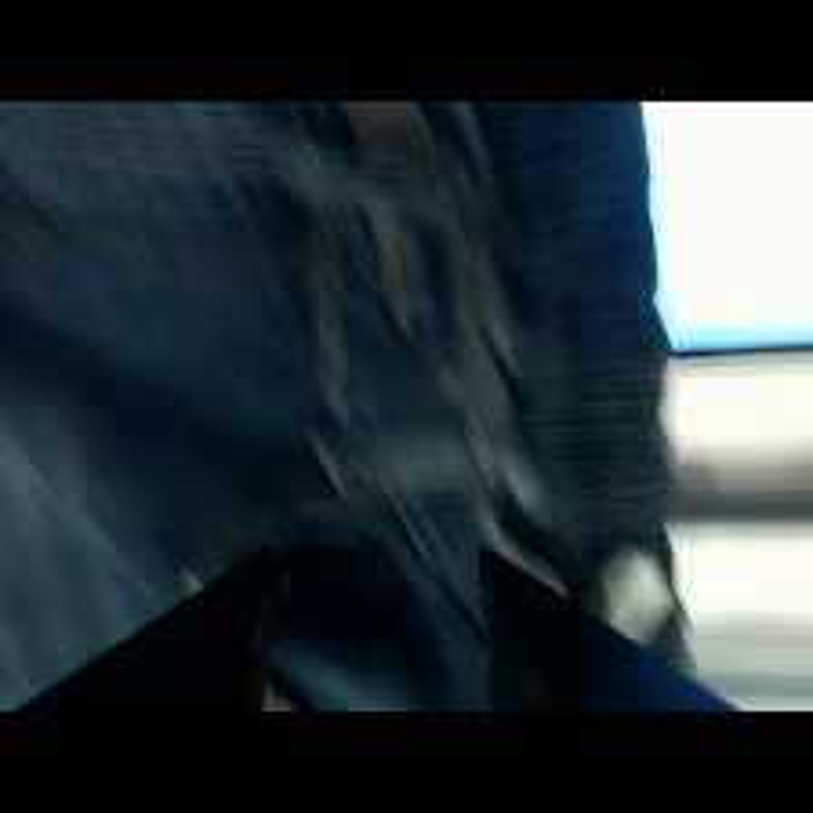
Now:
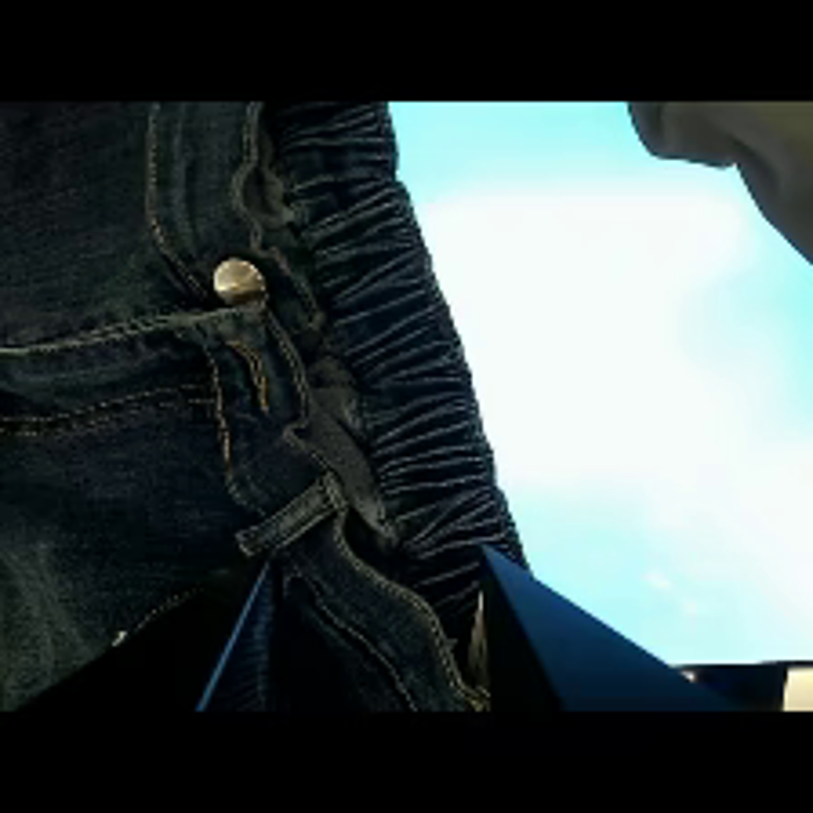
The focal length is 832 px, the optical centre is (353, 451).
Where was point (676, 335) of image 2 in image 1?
out of view
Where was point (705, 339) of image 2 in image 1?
out of view
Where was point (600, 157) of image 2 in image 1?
out of view
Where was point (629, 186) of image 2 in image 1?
out of view
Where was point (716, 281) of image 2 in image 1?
out of view
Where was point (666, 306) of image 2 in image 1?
out of view
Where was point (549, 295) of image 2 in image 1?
out of view
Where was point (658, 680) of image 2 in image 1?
on the gripper
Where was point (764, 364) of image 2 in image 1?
out of view
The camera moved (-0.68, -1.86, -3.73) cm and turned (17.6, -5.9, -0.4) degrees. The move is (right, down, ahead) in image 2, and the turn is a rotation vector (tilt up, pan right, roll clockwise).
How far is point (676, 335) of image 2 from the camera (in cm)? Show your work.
Same point in image 1: out of view, so can't triangulate
Depth by eye ≈ 27.6 cm
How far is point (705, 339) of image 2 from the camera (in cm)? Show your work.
Same point in image 1: out of view, so can't triangulate
Depth by eye ≈ 27.4 cm
